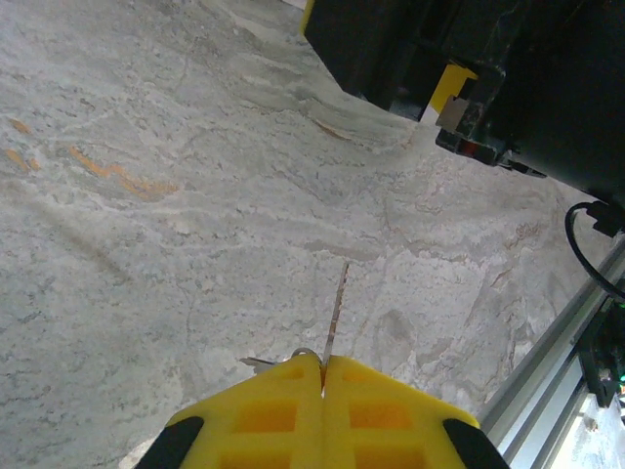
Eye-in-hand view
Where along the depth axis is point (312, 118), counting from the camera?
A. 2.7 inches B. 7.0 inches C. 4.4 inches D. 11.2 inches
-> B. 7.0 inches
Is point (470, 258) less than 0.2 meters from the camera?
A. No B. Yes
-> A. No
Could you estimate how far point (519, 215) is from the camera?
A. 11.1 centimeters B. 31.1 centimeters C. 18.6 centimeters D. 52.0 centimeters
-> B. 31.1 centimeters
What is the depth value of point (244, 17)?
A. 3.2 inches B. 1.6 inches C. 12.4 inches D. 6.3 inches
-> D. 6.3 inches
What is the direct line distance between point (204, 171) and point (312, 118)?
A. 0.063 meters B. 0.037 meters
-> A. 0.063 meters
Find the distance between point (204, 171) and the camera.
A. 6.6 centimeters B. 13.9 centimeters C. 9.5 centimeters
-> B. 13.9 centimeters
